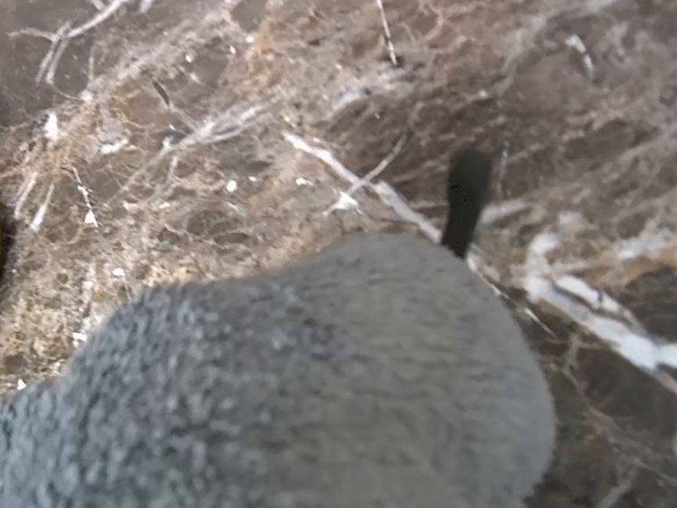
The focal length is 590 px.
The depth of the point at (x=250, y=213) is 219 millimetres.
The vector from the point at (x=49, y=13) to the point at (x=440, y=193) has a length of 227 millimetres.
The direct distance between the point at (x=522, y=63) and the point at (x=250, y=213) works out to 97 millimetres.
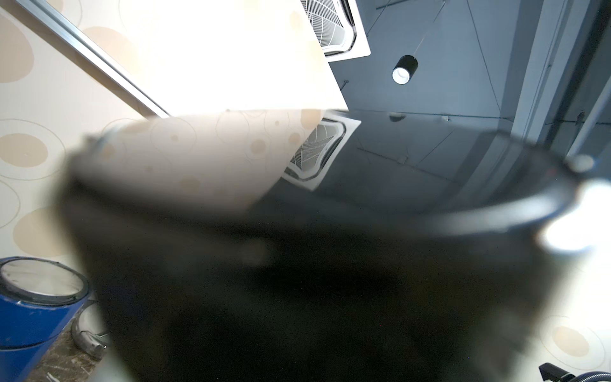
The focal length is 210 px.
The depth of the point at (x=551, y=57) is 1728 millimetres.
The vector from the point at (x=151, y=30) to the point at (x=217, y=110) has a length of 199 millimetres.
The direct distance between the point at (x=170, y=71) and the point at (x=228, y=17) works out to 201 millimetres.
